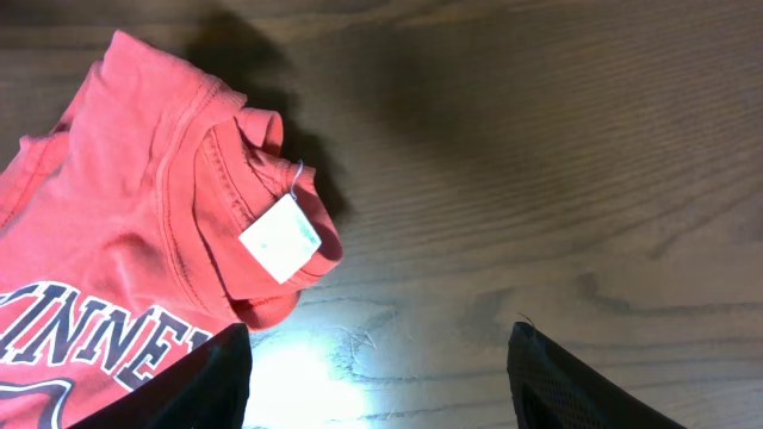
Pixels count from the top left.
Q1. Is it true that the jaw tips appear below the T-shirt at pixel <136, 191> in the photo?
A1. Yes.

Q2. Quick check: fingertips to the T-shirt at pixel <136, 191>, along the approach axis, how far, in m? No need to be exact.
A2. 0.10 meters ahead.

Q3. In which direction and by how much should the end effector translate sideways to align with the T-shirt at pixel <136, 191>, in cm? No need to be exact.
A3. Around 12 centimeters to the left.

